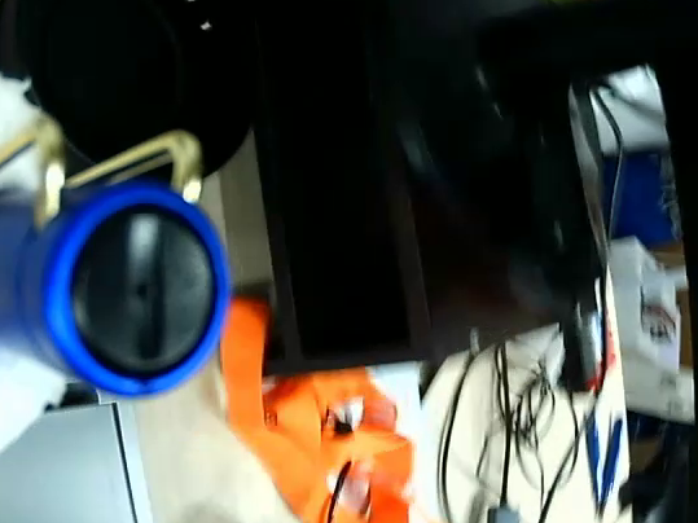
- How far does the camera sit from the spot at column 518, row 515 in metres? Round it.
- about 0.54 metres
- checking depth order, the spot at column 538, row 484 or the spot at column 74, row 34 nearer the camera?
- the spot at column 74, row 34
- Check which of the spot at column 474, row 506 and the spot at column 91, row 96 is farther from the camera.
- the spot at column 474, row 506
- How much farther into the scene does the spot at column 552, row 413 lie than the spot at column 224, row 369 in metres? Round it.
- about 0.26 metres
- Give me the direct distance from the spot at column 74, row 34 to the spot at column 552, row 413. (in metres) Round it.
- about 0.50 metres
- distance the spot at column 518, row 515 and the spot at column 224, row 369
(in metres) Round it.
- about 0.28 metres
